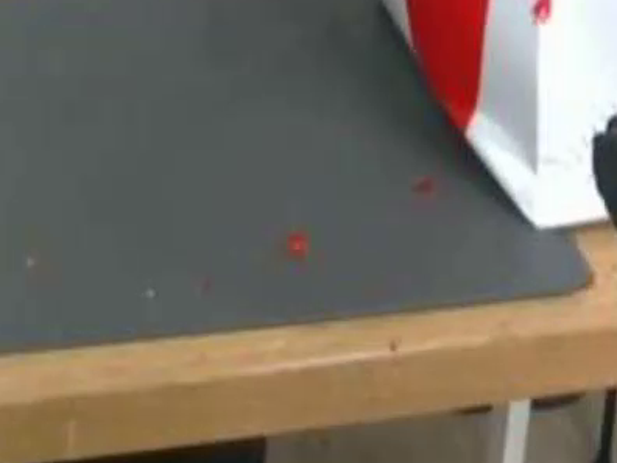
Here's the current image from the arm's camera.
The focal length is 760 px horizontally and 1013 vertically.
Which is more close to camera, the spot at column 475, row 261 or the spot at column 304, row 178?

the spot at column 475, row 261

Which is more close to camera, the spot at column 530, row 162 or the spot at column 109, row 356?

the spot at column 109, row 356

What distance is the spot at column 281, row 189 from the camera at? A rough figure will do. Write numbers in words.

three hundred forty-four millimetres

